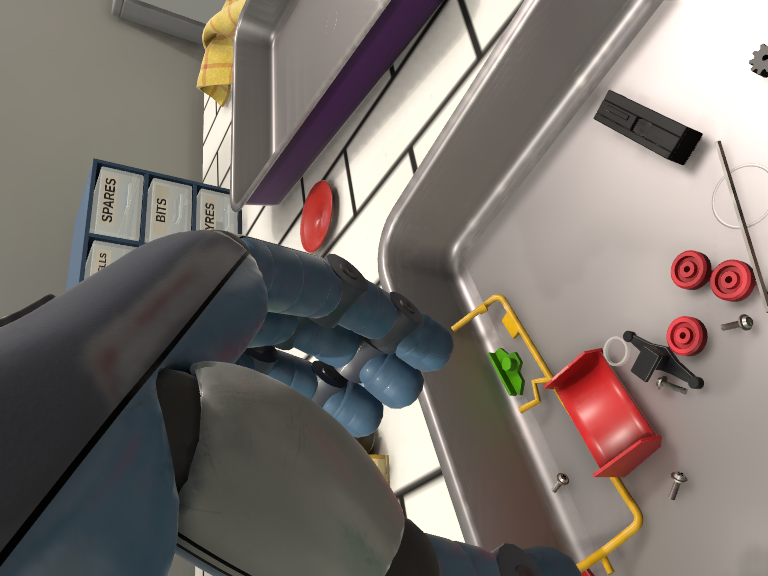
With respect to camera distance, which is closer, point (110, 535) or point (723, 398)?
point (110, 535)

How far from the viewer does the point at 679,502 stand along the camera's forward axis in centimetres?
20.6

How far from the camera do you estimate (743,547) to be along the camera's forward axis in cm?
18.7

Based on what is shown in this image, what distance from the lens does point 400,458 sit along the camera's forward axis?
35.1cm

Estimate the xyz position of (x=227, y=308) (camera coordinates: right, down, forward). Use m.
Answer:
(-0.025, 0.003, 0.100)

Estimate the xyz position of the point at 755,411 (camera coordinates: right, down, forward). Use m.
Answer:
(0.110, 0.037, 0.189)

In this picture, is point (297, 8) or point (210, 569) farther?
point (297, 8)

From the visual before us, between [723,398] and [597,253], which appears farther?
[597,253]

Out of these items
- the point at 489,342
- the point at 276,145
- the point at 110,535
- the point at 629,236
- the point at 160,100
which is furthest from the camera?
the point at 160,100

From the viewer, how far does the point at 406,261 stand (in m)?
0.32

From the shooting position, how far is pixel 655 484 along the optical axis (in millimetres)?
214

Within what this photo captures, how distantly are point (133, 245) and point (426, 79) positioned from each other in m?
0.34

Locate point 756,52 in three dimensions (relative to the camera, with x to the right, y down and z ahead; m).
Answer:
(0.118, -0.074, 0.201)

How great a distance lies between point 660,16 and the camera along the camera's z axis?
0.789ft

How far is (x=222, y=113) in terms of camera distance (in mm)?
811

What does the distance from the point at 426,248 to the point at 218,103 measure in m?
0.56

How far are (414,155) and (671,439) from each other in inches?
9.08

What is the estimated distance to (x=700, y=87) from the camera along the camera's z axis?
0.22m

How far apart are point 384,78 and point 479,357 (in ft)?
0.75

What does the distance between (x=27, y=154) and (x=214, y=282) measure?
0.81 m

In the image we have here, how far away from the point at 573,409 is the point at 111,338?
0.19 m

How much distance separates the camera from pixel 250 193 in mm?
528

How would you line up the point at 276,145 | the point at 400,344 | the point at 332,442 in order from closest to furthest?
the point at 332,442 < the point at 400,344 < the point at 276,145
